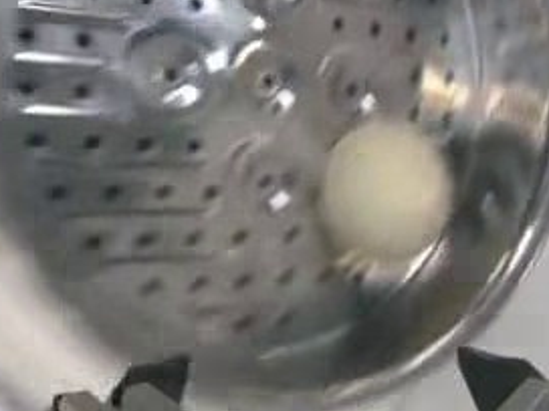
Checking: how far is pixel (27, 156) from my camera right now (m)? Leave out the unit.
0.298

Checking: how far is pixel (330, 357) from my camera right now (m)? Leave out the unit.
0.339

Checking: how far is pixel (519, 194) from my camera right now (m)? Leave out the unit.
0.358

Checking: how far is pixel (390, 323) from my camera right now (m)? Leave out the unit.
0.347

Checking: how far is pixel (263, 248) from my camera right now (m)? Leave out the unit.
0.353

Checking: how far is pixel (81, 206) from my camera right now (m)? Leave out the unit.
0.312

